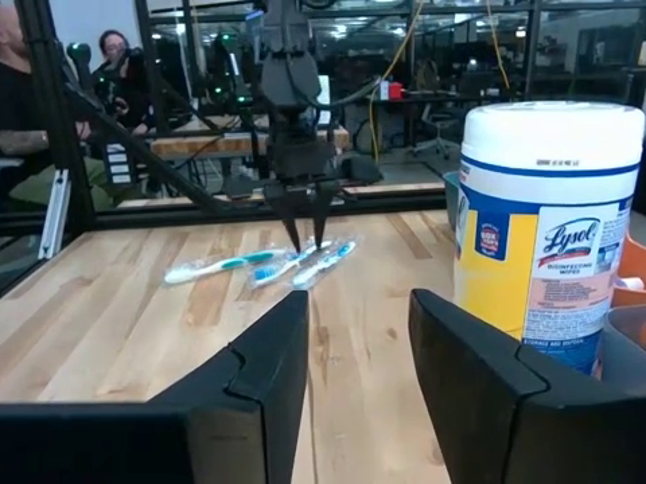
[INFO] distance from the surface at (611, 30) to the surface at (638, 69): 57 cm.
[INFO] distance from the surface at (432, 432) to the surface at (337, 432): 7 cm.
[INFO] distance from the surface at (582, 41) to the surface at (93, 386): 493 cm.
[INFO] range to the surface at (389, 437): 30 cm.
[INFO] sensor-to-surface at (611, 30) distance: 394 cm.
